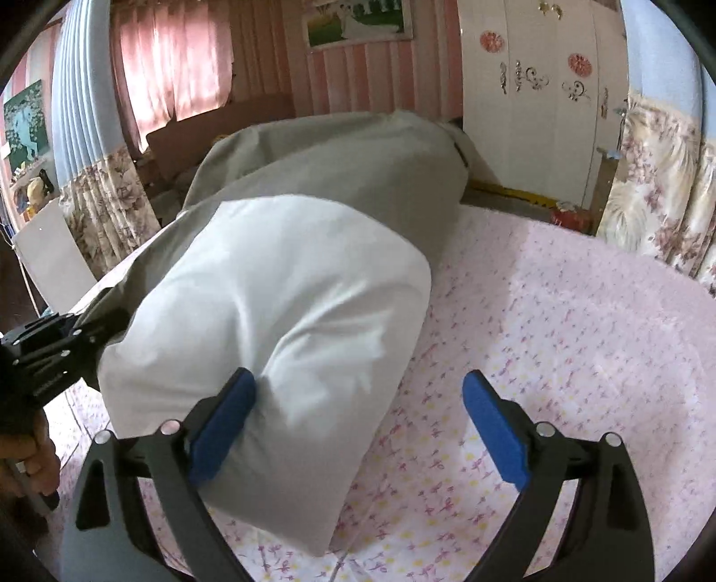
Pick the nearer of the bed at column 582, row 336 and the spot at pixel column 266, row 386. That would be the spot at pixel column 266, row 386.
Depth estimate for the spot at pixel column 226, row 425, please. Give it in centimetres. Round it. Its depth is about 8 cm.
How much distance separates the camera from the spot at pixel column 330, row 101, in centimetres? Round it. It's about 274 cm away.
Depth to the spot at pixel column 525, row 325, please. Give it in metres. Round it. Roughly 0.19 m from the viewpoint.
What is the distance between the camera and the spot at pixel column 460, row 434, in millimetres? About 135 mm from the camera.
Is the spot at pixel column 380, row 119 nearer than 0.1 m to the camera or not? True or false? False.
